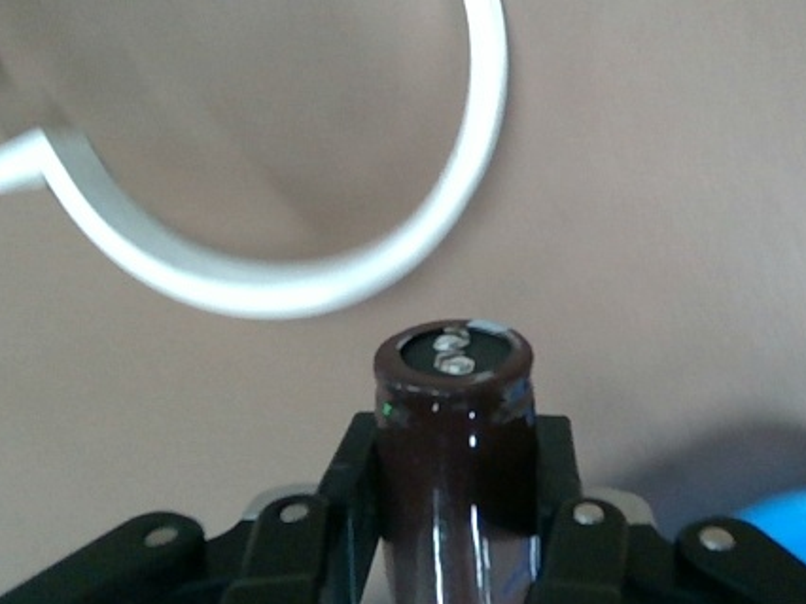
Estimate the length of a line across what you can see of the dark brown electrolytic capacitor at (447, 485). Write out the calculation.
True size ≈ 2.9 cm
Edges: (380, 489), (533, 482)
Size in pixels = sqrt((533 - 380)^2 + (489 - 482)^2) = 153 px
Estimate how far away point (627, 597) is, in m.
0.103
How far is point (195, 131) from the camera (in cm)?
25.9
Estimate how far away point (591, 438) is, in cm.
26.9
